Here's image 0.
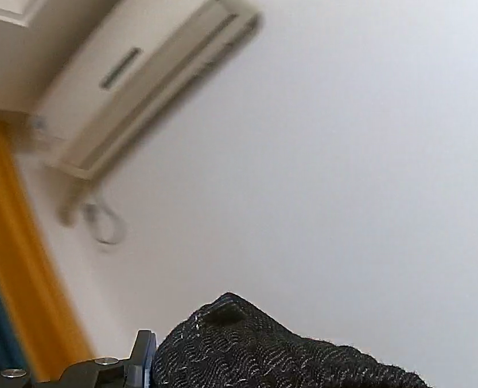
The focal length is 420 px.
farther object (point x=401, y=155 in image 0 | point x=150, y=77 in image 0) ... point x=150, y=77 in image 0
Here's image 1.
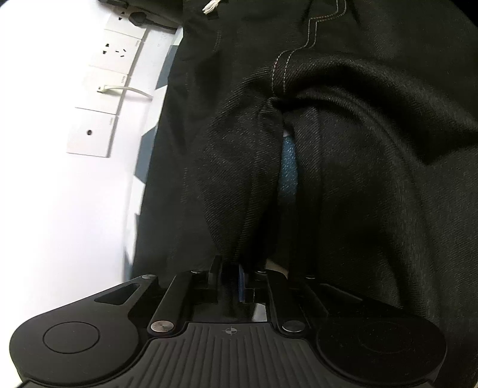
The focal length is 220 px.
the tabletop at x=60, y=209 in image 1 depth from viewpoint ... 336 mm
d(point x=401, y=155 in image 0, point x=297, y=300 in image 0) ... 454 mm
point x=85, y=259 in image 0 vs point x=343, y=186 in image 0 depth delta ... 416 mm
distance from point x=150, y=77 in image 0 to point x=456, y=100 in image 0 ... 784 mm
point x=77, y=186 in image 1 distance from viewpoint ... 350 mm
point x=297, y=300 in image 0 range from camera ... 1099 mm
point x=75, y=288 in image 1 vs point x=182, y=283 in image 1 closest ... point x=182, y=283 in image 1
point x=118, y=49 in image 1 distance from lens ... 306 mm
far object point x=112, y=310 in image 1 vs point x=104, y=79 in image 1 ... point x=104, y=79 in image 1
